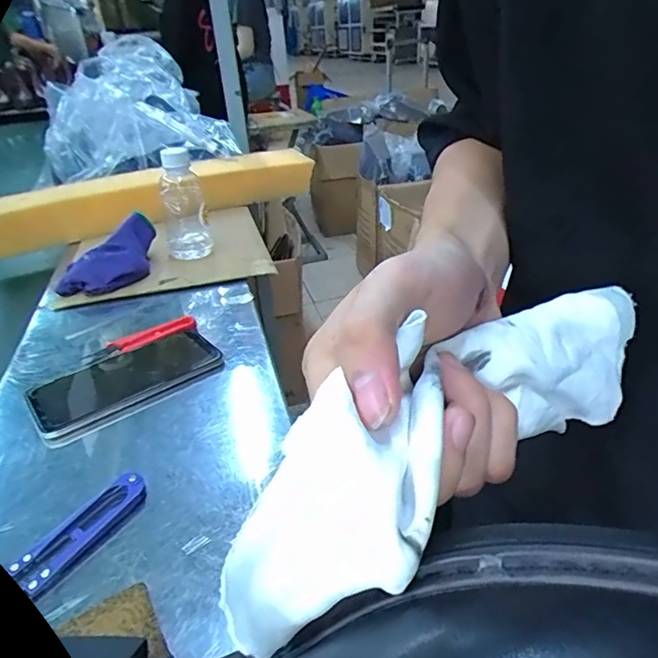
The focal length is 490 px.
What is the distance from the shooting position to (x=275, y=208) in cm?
133.1

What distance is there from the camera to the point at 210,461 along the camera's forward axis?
13.15 inches

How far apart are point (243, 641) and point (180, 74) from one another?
72.01 inches

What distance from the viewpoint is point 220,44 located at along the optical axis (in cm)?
86.7

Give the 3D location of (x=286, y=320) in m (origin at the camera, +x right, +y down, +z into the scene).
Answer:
(-0.114, -0.022, 1.311)

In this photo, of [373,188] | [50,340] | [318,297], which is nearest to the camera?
[50,340]

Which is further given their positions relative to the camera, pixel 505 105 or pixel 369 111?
pixel 369 111

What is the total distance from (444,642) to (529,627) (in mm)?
18

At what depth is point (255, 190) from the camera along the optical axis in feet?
2.686

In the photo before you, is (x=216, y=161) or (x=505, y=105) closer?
(x=505, y=105)

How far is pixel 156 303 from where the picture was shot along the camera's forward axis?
0.536 meters

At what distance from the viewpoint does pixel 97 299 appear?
1.776 feet

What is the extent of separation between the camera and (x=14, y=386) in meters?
0.419

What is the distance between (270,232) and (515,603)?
4.260 feet

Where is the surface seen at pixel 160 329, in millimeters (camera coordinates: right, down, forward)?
(-160, 0, 468)

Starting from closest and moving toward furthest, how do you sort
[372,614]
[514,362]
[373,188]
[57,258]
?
[372,614]
[514,362]
[57,258]
[373,188]

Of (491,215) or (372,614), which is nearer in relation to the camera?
(372,614)

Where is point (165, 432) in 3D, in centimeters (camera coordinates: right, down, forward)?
(-11.9, 7.6, 36.0)

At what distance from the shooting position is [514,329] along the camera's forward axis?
0.634 ft

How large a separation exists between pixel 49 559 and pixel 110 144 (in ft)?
2.611

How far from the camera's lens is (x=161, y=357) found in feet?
1.414

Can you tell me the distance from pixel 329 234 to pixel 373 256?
726 millimetres

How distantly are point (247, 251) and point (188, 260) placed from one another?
0.075 meters
